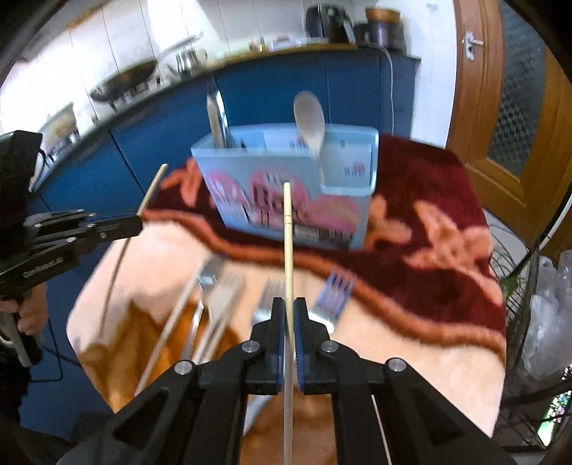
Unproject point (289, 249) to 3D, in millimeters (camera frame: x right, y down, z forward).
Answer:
(1, 1, 136)

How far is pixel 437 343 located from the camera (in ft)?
0.489

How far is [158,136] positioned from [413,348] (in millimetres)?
820

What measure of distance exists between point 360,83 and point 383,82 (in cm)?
18.8

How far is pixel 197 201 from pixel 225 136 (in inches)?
5.49

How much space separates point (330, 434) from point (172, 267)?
25.2 cm

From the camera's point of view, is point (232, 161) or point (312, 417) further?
point (232, 161)

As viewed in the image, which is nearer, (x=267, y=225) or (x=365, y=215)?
(x=365, y=215)

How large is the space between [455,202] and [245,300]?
12.27 inches

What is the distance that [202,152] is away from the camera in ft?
0.659

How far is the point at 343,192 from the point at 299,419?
0.631ft

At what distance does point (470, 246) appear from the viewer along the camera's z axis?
206 mm

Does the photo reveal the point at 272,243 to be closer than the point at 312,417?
No

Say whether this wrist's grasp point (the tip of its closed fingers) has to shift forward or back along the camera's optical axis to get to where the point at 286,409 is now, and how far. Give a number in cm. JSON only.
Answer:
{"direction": "back", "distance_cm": 2.4}

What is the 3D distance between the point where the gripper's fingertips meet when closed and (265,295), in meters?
0.083

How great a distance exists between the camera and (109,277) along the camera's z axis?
26.4 cm

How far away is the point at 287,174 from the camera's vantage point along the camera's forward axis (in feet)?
0.595

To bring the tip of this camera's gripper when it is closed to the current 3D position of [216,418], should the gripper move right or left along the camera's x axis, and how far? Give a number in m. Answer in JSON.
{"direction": "left", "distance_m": 0.020}

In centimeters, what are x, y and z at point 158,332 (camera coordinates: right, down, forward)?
(-14.1, 9.2, 19.9)

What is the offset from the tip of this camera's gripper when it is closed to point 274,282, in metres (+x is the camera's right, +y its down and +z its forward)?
(-0.013, -0.003, 0.087)

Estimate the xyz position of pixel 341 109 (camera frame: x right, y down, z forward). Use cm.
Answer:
(26.0, -65.5, 86.5)

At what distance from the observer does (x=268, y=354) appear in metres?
0.078

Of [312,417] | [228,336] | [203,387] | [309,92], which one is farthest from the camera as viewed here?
[309,92]

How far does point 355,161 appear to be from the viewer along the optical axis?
207 millimetres

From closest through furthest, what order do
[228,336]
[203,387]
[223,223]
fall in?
[203,387], [228,336], [223,223]

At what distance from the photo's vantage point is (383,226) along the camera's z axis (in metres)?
0.251

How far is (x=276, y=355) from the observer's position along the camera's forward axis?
7.7 centimetres
